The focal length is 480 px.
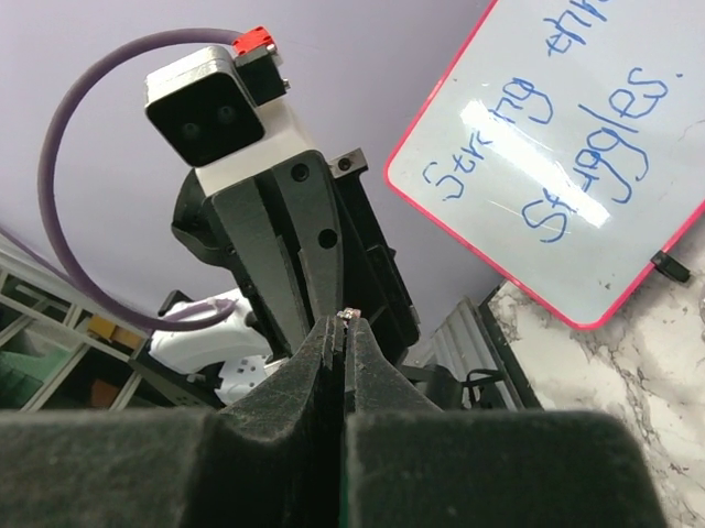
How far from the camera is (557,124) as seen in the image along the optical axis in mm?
479

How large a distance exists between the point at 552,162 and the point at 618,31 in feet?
0.45

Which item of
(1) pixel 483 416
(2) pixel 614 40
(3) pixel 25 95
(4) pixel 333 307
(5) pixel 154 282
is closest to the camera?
(1) pixel 483 416

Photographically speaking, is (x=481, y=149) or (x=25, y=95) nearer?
(x=481, y=149)

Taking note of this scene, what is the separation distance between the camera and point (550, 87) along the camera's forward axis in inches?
19.05

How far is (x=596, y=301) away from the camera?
1.500 ft

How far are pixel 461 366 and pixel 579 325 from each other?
243mm

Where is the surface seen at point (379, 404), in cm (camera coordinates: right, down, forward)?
(0.5, 2.4, 8.0)

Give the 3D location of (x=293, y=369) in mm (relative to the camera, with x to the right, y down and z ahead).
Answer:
(-12, 22, 99)

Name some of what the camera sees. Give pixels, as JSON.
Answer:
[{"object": "chain", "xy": [347, 315]}]

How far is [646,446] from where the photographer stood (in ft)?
1.24

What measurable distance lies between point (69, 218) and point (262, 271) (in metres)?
0.63

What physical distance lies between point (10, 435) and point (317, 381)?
0.206 ft

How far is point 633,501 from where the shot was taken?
0.096 feet

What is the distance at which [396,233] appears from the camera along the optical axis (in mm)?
729

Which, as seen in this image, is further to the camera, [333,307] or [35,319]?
[35,319]

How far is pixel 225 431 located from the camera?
0.04 meters

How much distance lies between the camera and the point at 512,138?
50.2 centimetres
